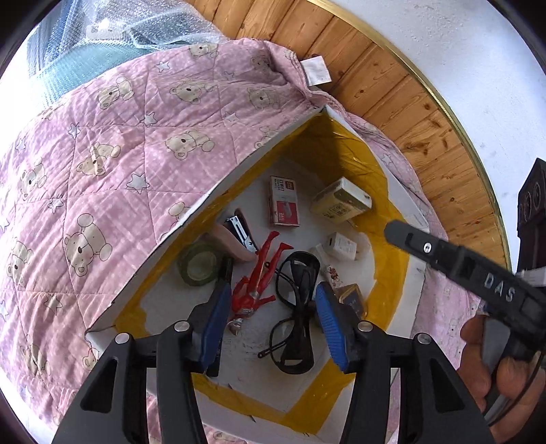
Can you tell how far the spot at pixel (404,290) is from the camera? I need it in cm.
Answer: About 21.0 centimeters.
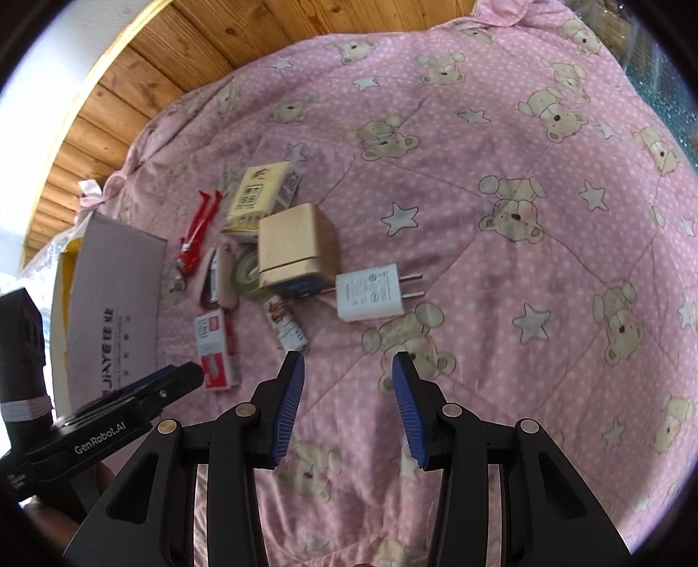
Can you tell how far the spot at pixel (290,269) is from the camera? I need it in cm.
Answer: About 16.6 centimeters.
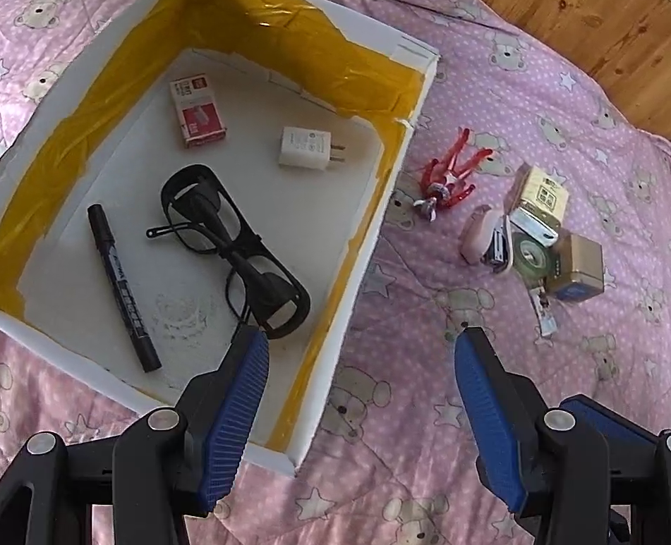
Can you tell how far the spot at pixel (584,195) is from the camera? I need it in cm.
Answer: About 44.6 centimeters.
